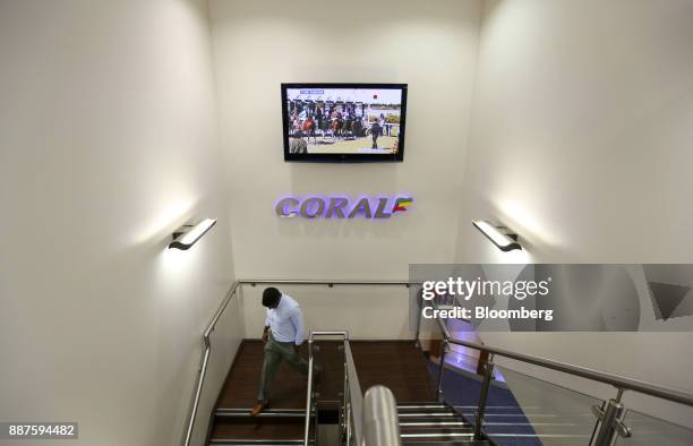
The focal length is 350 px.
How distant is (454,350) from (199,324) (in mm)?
3369

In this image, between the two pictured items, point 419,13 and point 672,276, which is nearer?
point 672,276

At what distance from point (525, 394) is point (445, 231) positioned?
276 centimetres

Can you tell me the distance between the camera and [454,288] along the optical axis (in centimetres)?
534

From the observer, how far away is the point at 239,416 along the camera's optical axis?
4.37 m

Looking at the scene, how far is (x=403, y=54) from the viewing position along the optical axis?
457 cm

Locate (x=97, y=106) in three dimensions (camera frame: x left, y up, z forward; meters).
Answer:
(1.61, 0.75, 2.27)

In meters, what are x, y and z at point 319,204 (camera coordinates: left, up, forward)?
(0.39, 0.28, 5.20)

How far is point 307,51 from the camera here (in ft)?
14.9

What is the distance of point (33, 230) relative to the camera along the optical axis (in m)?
1.80

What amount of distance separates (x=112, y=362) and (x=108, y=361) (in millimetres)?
54

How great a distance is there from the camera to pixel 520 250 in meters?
3.46

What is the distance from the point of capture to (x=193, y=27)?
12.6 ft

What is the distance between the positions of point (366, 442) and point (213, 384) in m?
4.36

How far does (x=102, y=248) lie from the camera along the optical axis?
7.55 feet

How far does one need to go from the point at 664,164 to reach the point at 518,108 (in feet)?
5.82

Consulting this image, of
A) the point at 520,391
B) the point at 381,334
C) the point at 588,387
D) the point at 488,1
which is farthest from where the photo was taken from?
the point at 381,334

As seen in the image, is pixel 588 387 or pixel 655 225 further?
pixel 588 387

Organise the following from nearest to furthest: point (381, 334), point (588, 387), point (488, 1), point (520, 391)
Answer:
point (588, 387), point (520, 391), point (488, 1), point (381, 334)

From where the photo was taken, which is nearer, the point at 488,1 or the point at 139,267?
the point at 139,267

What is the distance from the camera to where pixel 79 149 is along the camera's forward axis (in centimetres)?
211

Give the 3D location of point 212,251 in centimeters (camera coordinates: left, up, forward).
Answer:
(172, -37, 448)

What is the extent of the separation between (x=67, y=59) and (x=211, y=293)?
3009mm
